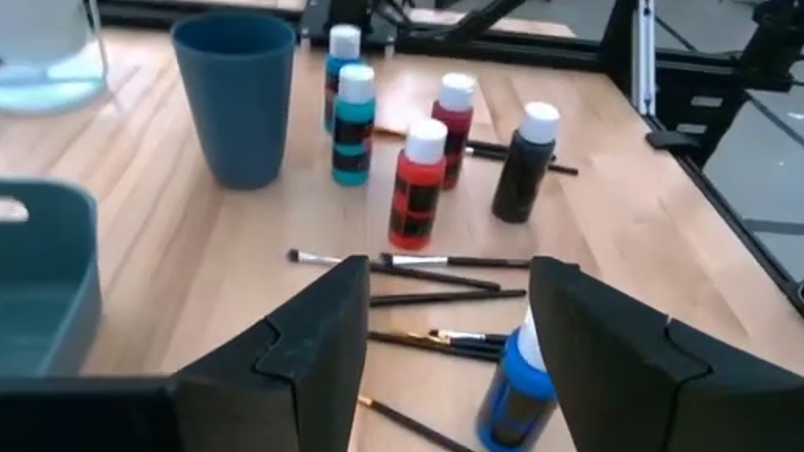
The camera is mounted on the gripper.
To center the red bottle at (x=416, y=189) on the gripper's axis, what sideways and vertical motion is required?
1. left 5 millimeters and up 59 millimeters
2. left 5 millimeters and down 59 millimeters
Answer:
2
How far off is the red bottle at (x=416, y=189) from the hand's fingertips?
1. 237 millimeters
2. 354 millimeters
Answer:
1
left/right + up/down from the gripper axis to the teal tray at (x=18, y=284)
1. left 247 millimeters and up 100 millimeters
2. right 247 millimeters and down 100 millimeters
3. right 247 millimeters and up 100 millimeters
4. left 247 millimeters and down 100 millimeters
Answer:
4
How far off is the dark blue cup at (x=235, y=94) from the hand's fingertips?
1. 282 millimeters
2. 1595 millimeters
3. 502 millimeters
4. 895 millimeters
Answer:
1
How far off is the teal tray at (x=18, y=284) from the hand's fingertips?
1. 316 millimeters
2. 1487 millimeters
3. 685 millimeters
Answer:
1
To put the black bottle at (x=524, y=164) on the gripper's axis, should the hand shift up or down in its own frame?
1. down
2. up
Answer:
1
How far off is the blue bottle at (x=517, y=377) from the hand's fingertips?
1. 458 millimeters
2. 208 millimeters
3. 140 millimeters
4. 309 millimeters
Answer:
3
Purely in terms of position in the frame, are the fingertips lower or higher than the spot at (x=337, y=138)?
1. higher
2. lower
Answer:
2
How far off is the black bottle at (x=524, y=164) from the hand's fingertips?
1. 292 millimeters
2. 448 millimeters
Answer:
1
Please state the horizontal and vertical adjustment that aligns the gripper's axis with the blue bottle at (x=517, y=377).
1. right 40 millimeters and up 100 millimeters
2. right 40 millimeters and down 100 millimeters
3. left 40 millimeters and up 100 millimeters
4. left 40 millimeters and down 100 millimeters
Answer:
2
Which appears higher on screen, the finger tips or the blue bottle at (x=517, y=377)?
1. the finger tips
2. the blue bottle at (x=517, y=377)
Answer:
1
